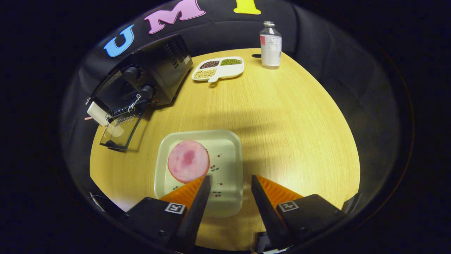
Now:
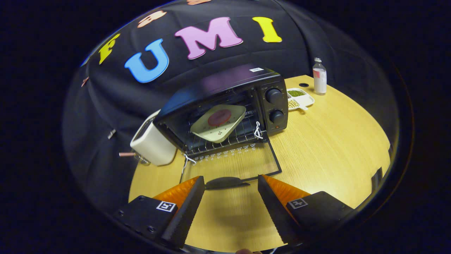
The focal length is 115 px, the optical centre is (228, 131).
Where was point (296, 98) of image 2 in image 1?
[219, 68]
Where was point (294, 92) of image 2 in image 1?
[230, 61]
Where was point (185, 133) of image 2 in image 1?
[114, 103]
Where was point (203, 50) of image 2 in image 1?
[162, 26]
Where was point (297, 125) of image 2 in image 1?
[191, 100]
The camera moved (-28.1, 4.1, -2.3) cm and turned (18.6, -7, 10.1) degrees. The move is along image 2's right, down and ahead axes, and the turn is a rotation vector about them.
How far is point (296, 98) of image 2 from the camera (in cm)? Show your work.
In image 1: (219, 68)
Lens distortion: too large to triangulate
Depth ≈ 38.2 cm
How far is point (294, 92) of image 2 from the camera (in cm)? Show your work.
In image 1: (230, 61)
Lens distortion: too large to triangulate
Depth ≈ 42.2 cm
